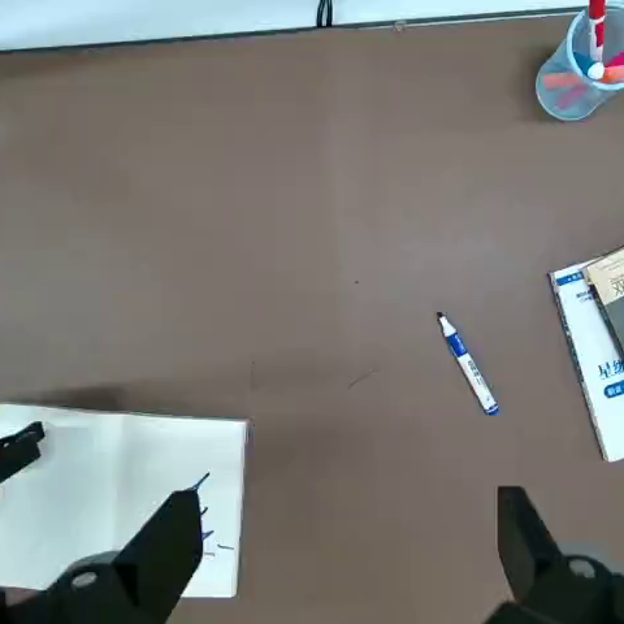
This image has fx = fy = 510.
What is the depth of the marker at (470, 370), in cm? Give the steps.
Actual size ≈ 13.8 cm
Endpoints: (439, 312), (494, 414)
Size in pixels = √((494 − 439)² + (414 − 312)²) = 116 px
Depth = focal length × actual size / size in pixels = 510 × 13.8 / 116 = 60.7 cm
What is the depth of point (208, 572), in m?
0.596
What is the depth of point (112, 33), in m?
0.594
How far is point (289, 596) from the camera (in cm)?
60.3
